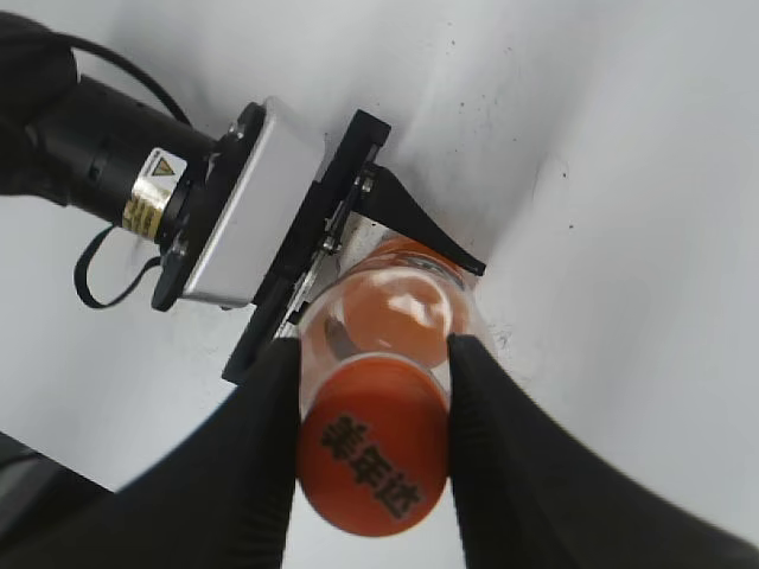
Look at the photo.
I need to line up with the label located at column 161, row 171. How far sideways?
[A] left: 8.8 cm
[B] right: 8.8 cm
A
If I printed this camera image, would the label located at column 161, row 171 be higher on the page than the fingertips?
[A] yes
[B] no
A
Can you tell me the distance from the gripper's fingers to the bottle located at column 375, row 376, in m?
0.011 m
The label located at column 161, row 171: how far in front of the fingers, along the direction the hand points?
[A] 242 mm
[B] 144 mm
B
